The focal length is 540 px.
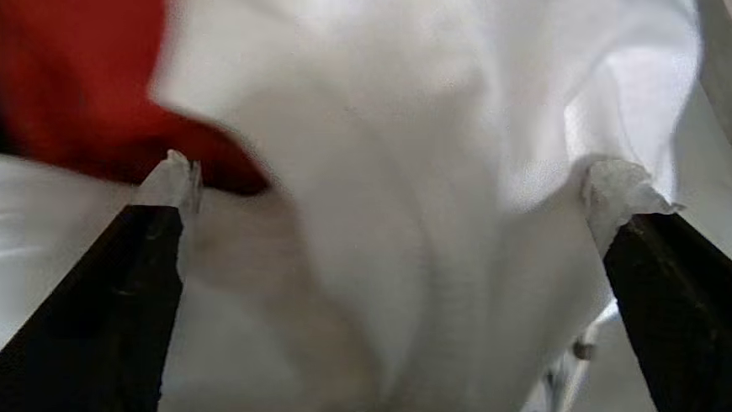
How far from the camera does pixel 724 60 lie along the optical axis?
0.358 meters

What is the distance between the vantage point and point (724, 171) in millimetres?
460

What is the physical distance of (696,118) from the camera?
43.6cm

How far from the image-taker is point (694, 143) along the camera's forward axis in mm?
467

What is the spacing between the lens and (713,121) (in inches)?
16.70

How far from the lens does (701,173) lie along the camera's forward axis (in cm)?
49.6
